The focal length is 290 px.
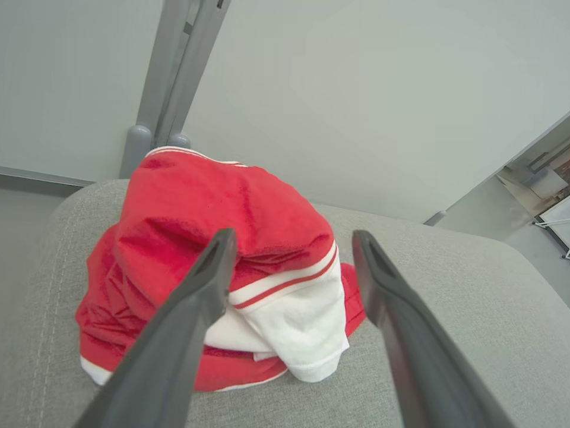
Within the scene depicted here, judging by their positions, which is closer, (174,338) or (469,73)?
(174,338)

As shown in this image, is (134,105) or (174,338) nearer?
(174,338)

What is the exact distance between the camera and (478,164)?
923 millimetres

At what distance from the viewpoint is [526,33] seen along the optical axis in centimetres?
58.8

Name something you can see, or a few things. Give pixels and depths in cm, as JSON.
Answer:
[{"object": "red clothing", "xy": [236, 203], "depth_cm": 19.9}, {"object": "grey seat", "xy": [467, 297], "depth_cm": 46.7}]

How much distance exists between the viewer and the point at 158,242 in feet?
0.533

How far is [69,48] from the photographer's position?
1.337ft

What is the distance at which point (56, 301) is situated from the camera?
0.222 metres

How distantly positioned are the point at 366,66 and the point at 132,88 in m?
0.426

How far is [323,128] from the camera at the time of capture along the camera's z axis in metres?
0.652

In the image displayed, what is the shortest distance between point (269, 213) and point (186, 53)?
1.315 ft

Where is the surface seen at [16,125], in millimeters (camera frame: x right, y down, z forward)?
(-448, -147, 466)

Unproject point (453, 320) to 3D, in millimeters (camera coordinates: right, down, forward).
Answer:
(234, 147, 401)

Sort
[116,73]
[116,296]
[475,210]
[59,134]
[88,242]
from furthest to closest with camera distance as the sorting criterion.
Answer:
[475,210] > [59,134] > [116,73] > [88,242] > [116,296]

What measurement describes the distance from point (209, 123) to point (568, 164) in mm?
5051

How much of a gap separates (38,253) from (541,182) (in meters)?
5.378

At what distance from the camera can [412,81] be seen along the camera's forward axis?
614mm

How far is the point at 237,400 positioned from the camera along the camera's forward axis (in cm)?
20.5
